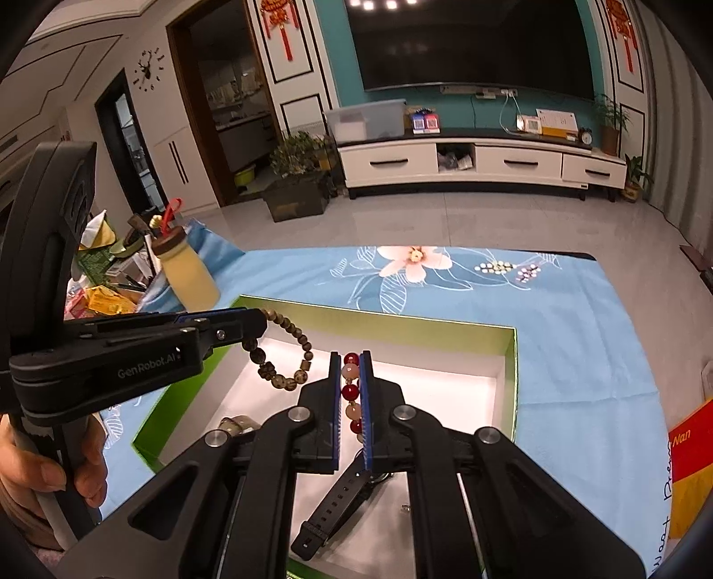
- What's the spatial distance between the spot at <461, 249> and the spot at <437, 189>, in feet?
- I'd say 4.7 feet.
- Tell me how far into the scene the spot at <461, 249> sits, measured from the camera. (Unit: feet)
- 1.3 feet from the camera.
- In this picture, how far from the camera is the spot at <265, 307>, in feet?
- Somewhere near 0.9 feet.
